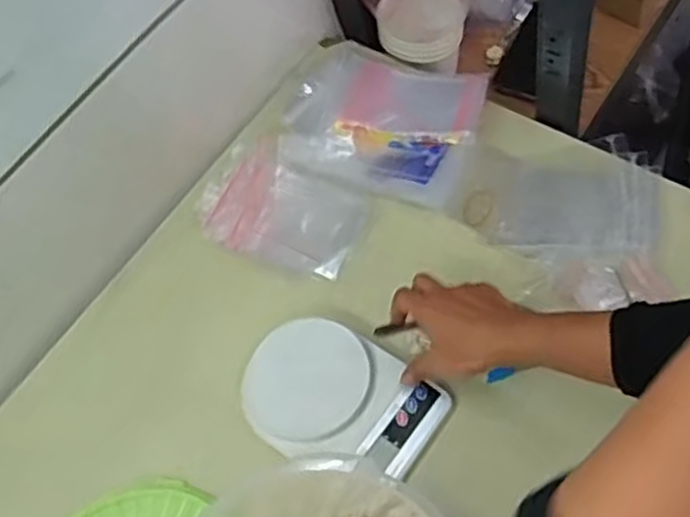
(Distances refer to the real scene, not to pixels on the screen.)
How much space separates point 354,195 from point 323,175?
39 millimetres

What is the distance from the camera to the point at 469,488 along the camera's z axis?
688 millimetres

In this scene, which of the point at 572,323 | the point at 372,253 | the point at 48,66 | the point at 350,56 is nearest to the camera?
the point at 572,323

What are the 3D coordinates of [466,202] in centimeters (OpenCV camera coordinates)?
(13.2, -6.0, 80.7)

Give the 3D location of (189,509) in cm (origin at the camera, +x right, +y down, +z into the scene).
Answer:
(-13.6, 22.7, 71.2)

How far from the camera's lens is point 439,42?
93.9 centimetres

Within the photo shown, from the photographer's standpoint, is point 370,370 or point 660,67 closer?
point 370,370

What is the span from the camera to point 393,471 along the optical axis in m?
0.686

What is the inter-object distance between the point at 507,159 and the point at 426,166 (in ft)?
0.302

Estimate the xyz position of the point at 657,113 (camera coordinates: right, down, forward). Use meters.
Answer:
(0.611, -0.284, 1.410)

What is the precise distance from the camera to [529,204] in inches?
30.47

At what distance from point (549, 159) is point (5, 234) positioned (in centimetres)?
54.6

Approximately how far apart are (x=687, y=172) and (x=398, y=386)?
3.687 ft

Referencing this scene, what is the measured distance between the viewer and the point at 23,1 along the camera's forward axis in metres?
0.656

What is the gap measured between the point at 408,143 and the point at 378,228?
0.340ft

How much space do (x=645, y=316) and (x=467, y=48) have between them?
1.850ft

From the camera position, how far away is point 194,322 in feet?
2.721

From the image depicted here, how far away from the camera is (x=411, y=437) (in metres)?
0.698

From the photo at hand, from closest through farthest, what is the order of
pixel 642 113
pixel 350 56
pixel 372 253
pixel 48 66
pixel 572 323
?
1. pixel 572 323
2. pixel 48 66
3. pixel 372 253
4. pixel 350 56
5. pixel 642 113

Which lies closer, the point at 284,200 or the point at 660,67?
the point at 284,200

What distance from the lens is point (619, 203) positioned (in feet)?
2.427

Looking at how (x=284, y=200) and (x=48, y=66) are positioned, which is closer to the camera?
(x=48, y=66)

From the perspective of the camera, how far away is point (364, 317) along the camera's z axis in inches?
30.58
